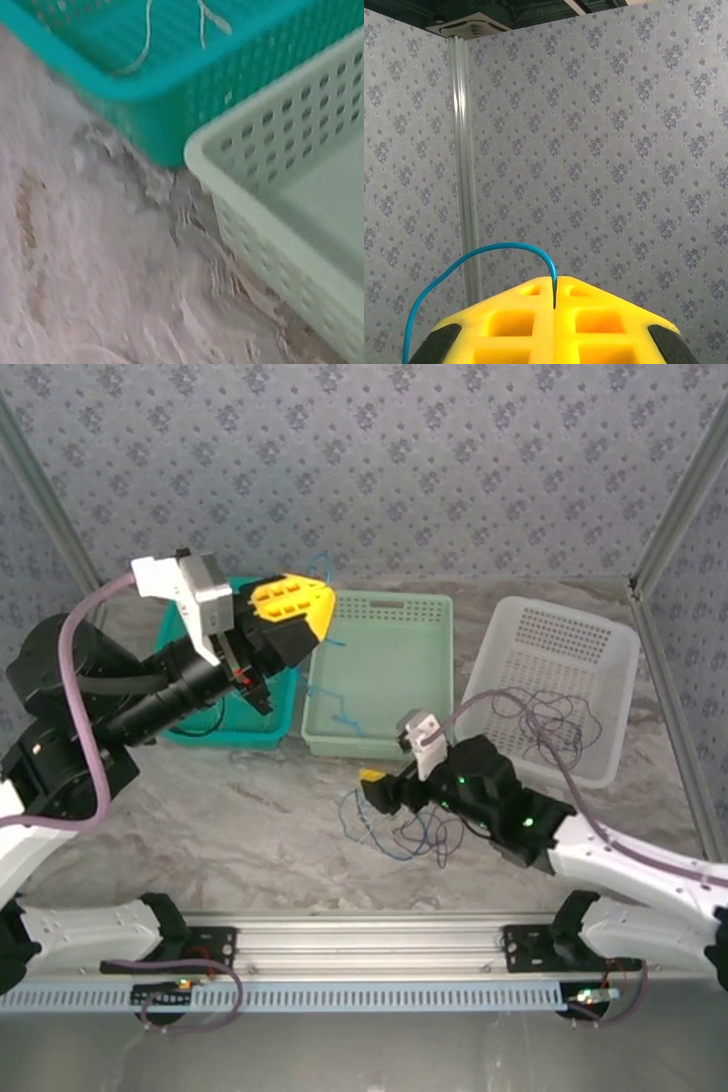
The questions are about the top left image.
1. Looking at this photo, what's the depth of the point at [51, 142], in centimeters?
Approximately 41.3 centimeters
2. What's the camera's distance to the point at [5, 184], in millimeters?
Approximately 392 millimeters
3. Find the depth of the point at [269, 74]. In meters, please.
Approximately 0.357 meters
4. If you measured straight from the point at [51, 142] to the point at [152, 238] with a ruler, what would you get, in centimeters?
Approximately 12.1 centimeters
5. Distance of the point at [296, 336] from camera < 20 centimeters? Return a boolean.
False
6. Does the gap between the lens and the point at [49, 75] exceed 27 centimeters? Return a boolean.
True
